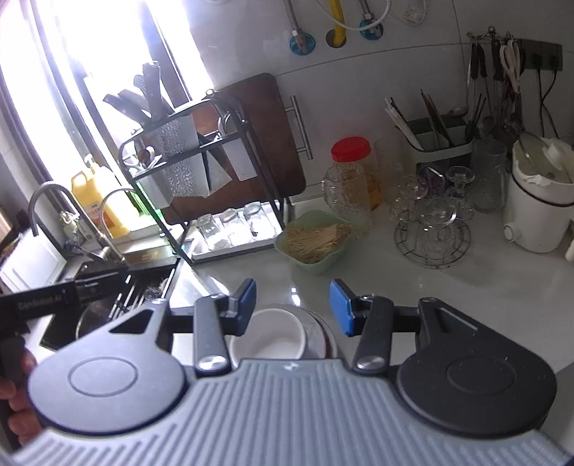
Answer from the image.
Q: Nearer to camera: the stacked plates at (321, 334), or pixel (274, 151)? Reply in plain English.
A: The stacked plates at (321, 334) is closer.
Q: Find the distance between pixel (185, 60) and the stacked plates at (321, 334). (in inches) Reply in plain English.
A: Somewhere around 27.0 in.
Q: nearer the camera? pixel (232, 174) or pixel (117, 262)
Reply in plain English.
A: Pixel (232, 174).
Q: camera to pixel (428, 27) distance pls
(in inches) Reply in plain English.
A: It's about 15.9 in away.
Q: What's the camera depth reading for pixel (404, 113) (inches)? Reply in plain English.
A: Maybe 21.6 in.
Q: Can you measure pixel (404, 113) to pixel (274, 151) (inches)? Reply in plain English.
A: Just about 12.9 in.
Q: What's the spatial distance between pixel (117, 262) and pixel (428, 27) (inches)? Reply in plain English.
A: Best guess: 46.3 in.
